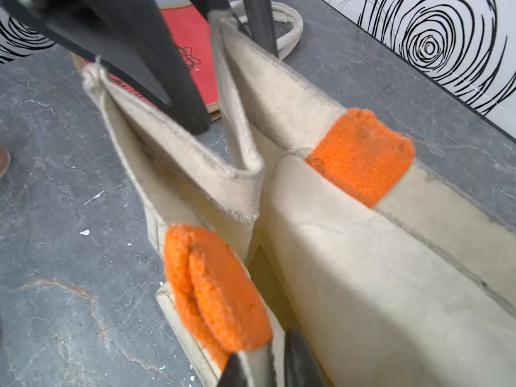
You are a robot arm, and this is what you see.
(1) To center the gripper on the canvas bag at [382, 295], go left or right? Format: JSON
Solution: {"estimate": "right"}
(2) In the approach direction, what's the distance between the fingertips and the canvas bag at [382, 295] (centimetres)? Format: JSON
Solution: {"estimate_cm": 4.3}
